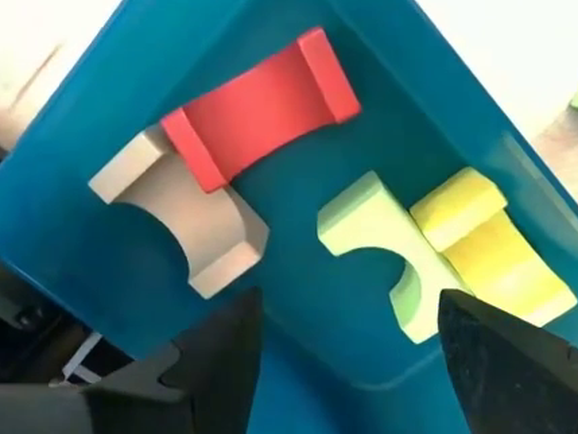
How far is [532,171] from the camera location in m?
0.114

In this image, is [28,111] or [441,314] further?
[28,111]

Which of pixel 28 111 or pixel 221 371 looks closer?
pixel 221 371

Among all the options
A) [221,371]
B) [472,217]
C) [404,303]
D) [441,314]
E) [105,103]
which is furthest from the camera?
[404,303]

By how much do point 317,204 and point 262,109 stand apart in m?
0.051

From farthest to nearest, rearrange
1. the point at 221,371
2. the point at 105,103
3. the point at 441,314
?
the point at 105,103 → the point at 441,314 → the point at 221,371

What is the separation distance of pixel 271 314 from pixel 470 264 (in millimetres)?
90

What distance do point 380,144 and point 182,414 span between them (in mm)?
138

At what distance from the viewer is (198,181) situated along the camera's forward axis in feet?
0.500

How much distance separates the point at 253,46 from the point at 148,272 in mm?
93

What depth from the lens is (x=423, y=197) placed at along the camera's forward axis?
0.585ft

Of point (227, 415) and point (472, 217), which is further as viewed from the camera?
point (472, 217)

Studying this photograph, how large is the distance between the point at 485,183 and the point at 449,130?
29 millimetres

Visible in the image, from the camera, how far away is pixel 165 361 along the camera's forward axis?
0.066 m

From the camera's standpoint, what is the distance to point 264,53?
16.4 cm

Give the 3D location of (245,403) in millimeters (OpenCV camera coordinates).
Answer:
(-9, 38, 87)

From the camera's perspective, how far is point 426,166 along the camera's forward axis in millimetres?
174

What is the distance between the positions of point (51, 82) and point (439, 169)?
157 millimetres

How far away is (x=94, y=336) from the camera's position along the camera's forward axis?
17.2 centimetres

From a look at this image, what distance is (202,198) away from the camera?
16.9cm

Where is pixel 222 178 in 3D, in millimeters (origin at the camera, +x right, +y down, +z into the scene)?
(-23, -13, 152)

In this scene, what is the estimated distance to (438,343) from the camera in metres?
0.204

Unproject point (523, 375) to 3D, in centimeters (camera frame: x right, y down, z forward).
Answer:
(3.7, 2.5, 6.7)
